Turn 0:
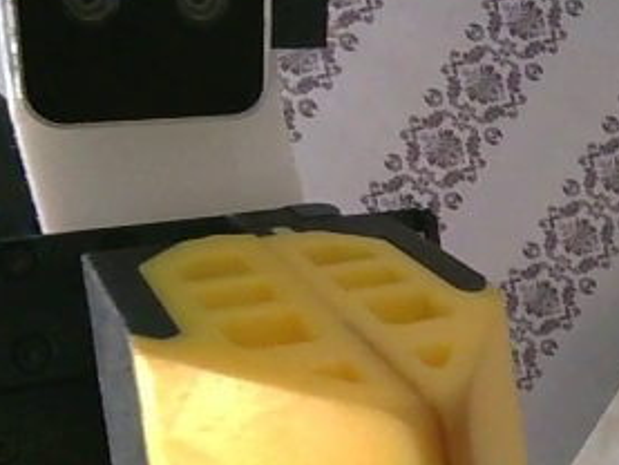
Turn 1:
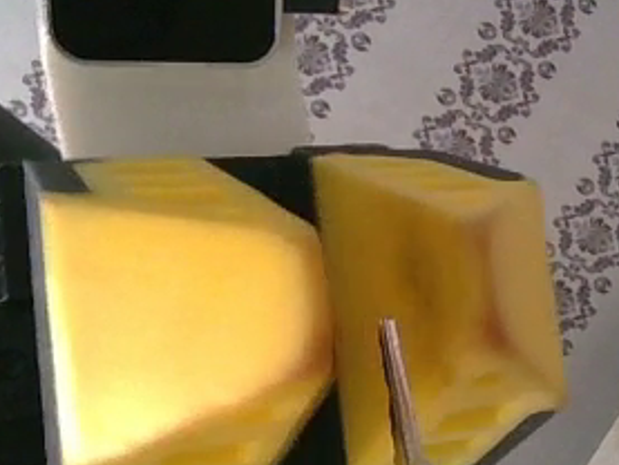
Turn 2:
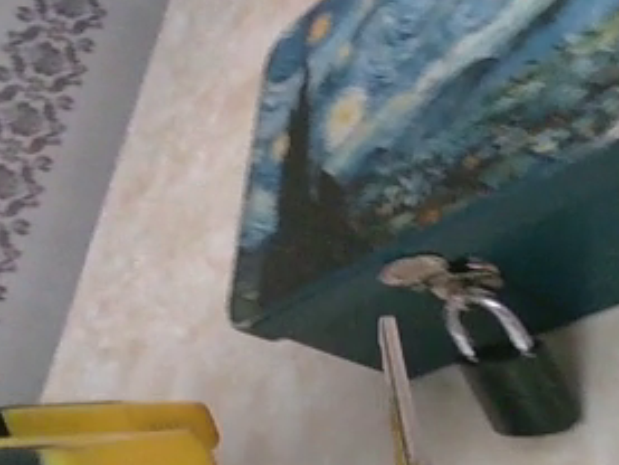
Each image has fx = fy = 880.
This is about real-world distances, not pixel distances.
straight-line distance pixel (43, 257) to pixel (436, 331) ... 573 millimeters.
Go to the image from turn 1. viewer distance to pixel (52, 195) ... 107 millimeters.
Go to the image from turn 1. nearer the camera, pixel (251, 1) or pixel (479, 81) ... Pixel (251, 1).
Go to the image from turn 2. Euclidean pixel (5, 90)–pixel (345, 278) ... 616 millimeters.
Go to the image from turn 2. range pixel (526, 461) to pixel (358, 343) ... 69 millimeters.
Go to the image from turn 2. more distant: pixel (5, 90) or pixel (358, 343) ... Pixel (5, 90).
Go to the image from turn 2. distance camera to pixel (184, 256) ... 568 millimeters.
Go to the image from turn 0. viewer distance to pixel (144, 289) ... 120 millimeters.
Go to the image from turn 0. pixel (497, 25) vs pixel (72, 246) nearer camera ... Pixel (72, 246).
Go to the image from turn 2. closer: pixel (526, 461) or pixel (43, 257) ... Pixel (526, 461).
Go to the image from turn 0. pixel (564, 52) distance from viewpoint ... 687 millimeters.
